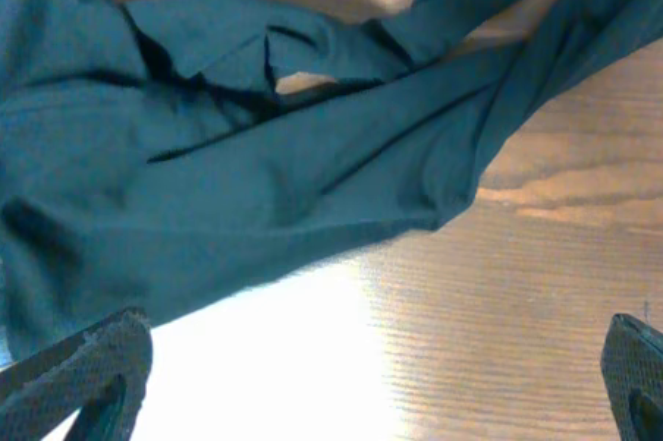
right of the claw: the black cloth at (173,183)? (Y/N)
N.
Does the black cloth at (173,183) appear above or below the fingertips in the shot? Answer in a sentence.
The black cloth at (173,183) appears above the fingertips in the shot.
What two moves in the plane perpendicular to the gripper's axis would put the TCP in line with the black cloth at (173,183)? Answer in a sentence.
Move 0.128 m to the left and 0.057 m down.
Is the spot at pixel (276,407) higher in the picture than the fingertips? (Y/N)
N.
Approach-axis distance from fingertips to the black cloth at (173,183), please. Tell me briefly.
About 0.195 m, forward only.
